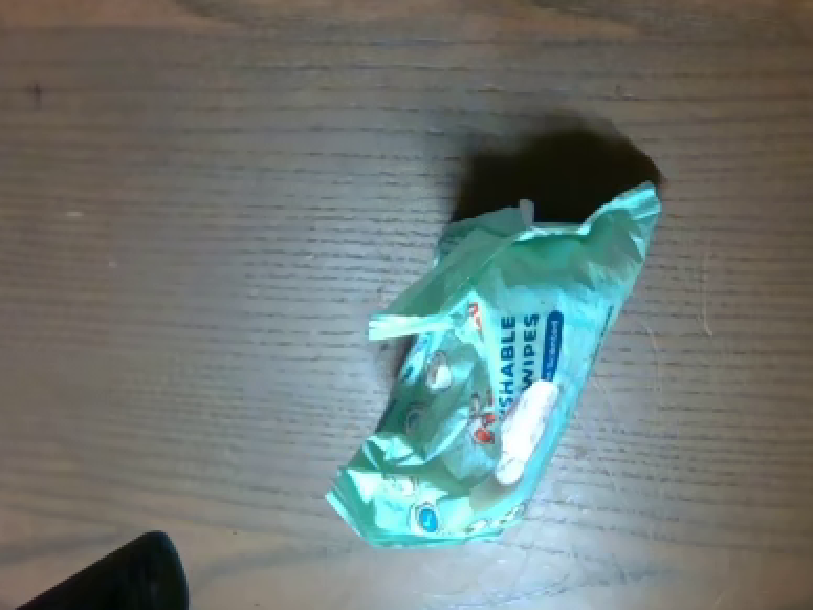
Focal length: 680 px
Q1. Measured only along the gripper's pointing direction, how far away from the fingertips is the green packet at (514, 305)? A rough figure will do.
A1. 7 centimetres.

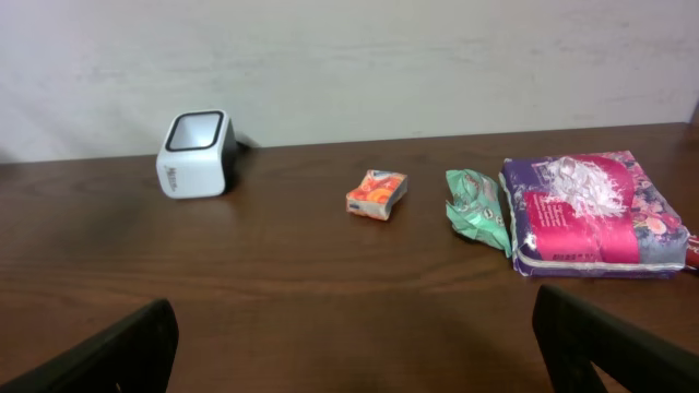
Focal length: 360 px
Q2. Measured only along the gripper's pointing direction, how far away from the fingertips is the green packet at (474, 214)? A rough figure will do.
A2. 24 centimetres.

